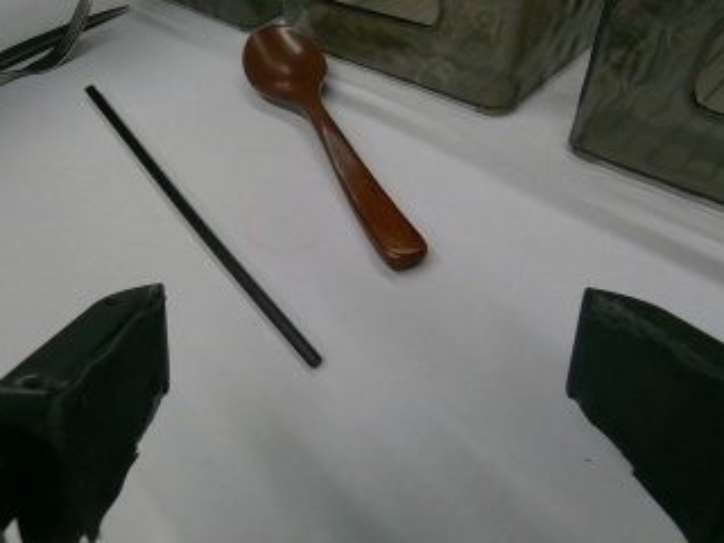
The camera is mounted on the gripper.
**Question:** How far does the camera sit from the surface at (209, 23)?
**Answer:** Around 32.7 cm.

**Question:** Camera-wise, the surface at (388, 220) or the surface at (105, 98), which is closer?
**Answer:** Closer: the surface at (388, 220)

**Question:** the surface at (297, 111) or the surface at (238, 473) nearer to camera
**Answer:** The surface at (238, 473) is nearer the lens.

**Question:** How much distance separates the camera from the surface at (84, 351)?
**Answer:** Approximately 6.3 cm.

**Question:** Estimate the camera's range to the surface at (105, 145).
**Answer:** I'd estimate 24.4 cm.

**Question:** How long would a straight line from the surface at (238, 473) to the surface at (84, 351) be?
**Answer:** roughly 8.0 cm

